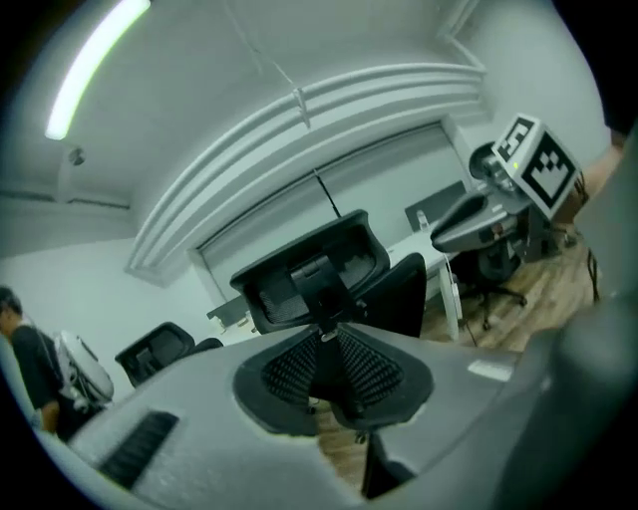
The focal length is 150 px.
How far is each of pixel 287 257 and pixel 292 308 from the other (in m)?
0.113

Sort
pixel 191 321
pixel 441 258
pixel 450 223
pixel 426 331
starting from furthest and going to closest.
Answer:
pixel 191 321, pixel 426 331, pixel 441 258, pixel 450 223

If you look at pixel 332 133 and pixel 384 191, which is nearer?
pixel 332 133

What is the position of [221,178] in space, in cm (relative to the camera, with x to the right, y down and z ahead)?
(-93.3, -70.7, 117.4)

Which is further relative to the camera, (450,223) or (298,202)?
(298,202)

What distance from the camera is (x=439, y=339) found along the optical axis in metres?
0.865

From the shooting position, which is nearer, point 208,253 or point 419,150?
point 419,150

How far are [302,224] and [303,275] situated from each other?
4.407 feet

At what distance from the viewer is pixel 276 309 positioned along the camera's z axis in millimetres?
279

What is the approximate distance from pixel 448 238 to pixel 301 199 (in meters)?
1.454

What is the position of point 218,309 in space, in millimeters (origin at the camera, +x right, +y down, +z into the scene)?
(-1101, 596, 1380)

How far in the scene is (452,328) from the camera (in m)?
0.775

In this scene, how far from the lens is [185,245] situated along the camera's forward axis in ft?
4.691

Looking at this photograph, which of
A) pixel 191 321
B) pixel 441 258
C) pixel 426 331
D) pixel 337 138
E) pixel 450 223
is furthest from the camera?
pixel 191 321

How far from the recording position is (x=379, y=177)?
53.83 inches

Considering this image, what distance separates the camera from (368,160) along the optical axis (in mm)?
1349

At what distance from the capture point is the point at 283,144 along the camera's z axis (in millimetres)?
1108

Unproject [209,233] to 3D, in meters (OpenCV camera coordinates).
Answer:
(-1.260, -0.231, 1.466)

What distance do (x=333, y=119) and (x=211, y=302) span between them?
2.234 meters

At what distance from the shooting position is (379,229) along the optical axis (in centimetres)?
144.3

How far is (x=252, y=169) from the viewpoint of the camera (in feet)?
3.892

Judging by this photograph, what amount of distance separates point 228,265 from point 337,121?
186.1cm

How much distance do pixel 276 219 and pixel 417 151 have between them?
1.687 meters
